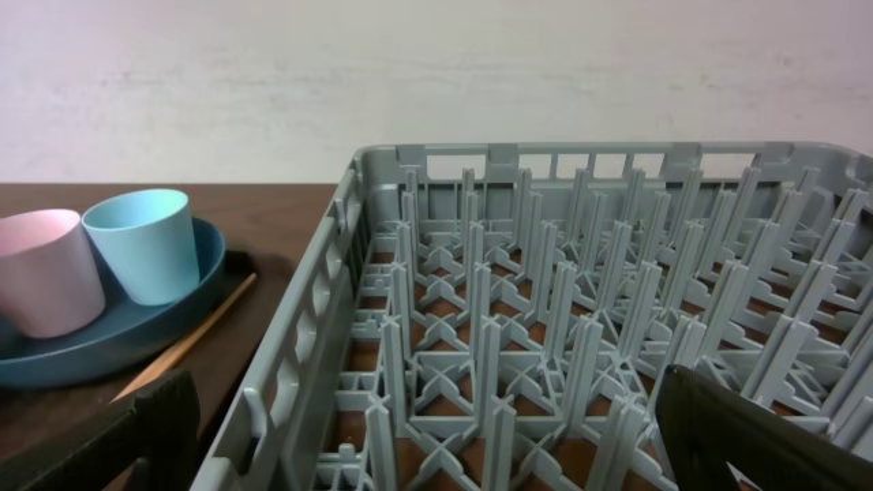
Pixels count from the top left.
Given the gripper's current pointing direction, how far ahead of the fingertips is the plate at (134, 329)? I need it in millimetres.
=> about 178 millimeters
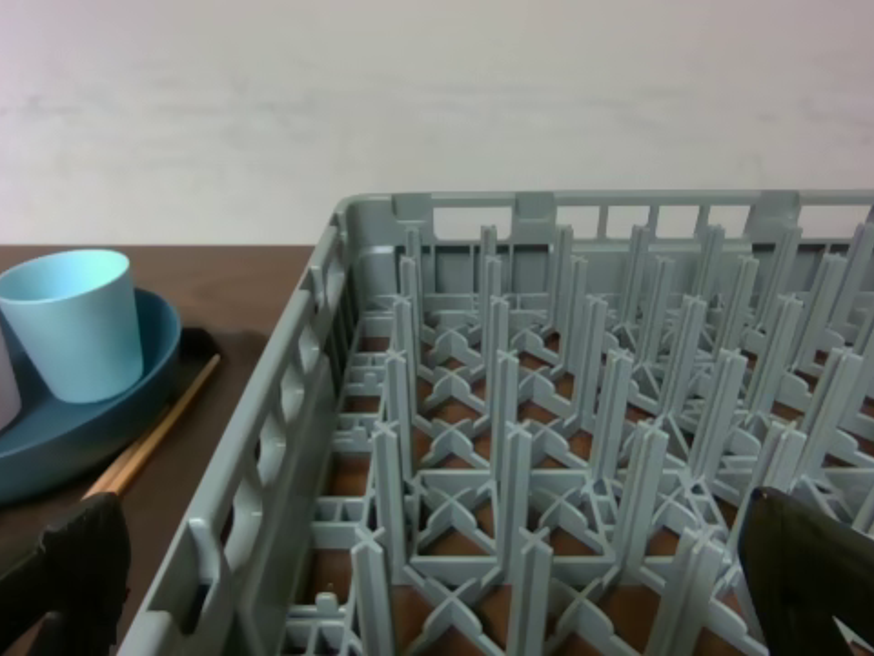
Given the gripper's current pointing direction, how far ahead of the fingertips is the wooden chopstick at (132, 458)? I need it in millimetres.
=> about 201 millimeters
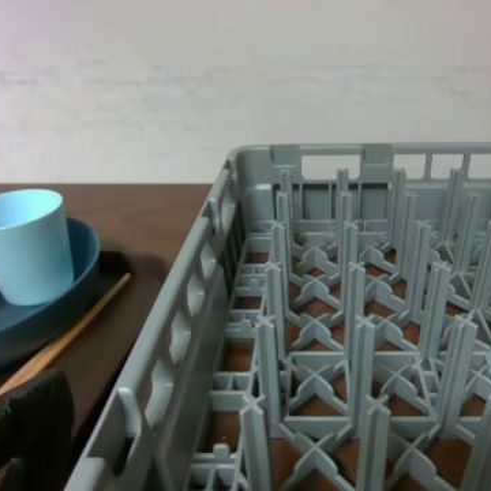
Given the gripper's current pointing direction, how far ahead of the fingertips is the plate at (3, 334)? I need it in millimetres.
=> about 175 millimeters
